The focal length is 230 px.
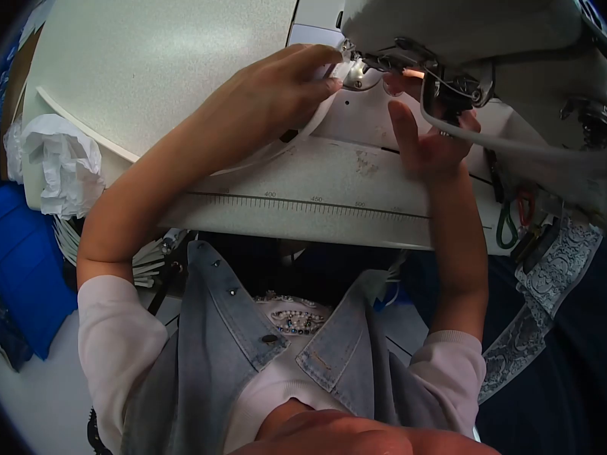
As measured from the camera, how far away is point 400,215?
0.878 ft

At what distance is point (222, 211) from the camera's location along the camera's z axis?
0.25 meters

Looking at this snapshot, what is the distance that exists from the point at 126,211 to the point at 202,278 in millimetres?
186

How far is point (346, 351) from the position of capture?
217 millimetres

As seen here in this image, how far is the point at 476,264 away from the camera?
22.5 centimetres

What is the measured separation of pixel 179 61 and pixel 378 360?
396mm

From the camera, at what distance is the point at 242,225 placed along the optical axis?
0.26m

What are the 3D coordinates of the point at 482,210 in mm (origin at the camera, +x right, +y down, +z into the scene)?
(277, -28, 281)

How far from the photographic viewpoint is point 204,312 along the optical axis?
0.878ft

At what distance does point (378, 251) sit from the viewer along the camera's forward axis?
0.51m

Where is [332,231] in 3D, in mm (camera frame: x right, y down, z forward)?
(34, 5, 270)

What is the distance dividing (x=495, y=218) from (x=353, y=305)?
27.3 centimetres

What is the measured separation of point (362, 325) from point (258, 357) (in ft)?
0.44

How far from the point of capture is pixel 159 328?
200mm

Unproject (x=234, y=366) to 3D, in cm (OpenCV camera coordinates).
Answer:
(-6.9, 13.7, 19.4)

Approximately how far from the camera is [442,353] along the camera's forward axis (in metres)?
0.20

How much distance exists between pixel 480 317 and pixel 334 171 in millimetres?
280
